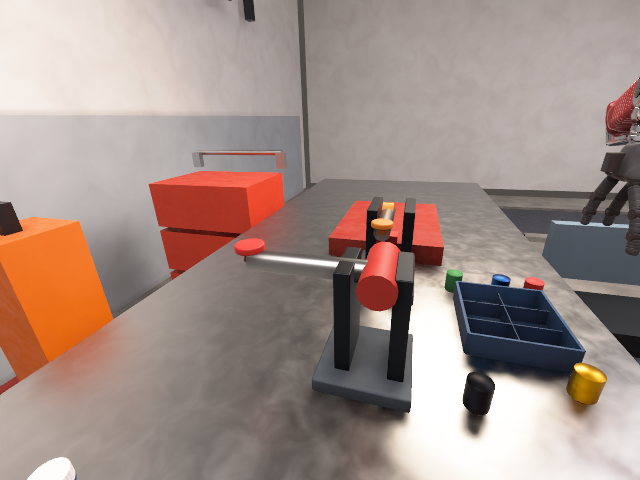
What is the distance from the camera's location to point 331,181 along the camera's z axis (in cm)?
246.0

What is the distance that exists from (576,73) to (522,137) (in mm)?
1158

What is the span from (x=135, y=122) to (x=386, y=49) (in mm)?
4960

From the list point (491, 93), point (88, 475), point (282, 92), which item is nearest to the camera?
point (88, 475)

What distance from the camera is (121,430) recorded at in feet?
1.649

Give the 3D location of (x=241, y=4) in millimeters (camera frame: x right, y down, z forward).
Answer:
(-983, -2950, 3726)

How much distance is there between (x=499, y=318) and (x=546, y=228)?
152.09 inches

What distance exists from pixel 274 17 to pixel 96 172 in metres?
3.907

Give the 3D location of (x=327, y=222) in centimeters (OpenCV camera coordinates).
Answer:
(3.7, -8.7, 148.5)

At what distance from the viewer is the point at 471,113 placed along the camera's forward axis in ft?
18.284

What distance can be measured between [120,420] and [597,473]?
749 mm

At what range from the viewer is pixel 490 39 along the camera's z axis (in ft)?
16.737

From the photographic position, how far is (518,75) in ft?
16.960

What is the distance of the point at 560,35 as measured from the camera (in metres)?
4.829

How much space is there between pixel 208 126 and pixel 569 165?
6.171 m

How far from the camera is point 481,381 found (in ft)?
1.647

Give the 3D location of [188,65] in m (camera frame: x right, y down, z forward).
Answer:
(-1.311, -1.740, 2.966)

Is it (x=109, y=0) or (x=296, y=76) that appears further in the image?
(x=296, y=76)

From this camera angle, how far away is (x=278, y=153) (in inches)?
77.05

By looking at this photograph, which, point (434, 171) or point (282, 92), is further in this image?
point (434, 171)

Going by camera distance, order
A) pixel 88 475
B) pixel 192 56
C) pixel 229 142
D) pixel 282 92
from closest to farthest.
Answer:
pixel 88 475 < pixel 192 56 < pixel 229 142 < pixel 282 92

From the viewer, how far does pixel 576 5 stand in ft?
15.257
